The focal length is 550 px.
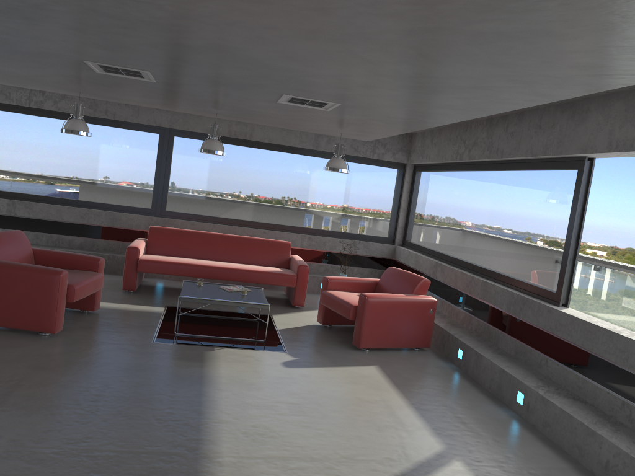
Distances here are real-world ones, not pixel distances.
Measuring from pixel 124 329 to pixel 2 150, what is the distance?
15.4 ft

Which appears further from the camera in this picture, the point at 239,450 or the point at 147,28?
the point at 239,450

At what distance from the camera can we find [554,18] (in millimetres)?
2292

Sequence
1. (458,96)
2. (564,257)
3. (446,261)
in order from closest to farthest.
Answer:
(458,96)
(564,257)
(446,261)

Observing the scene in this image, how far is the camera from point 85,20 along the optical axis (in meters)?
3.41

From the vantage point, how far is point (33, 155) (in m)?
8.87

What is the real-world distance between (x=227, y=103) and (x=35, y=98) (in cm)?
409

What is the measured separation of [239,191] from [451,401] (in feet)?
18.4

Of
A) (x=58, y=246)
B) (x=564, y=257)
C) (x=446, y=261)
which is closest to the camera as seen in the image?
(x=564, y=257)

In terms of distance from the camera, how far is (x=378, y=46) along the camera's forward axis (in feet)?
10.2

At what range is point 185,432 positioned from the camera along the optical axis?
383 cm

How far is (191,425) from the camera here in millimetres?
3956

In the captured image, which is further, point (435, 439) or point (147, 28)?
point (435, 439)

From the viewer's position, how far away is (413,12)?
2.46m

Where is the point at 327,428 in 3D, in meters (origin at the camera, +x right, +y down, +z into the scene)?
(0.08, 1.46, 4.21)

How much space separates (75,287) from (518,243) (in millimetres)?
4898

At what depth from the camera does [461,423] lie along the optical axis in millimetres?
4678

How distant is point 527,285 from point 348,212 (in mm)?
4365

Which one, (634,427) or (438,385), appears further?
(438,385)

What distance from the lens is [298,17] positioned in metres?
2.75

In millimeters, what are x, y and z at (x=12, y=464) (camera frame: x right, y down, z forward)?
(-1759, 1305, 3167)

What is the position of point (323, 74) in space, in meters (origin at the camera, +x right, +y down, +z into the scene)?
(0.04, -1.20, 4.04)

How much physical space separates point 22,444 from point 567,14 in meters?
3.76
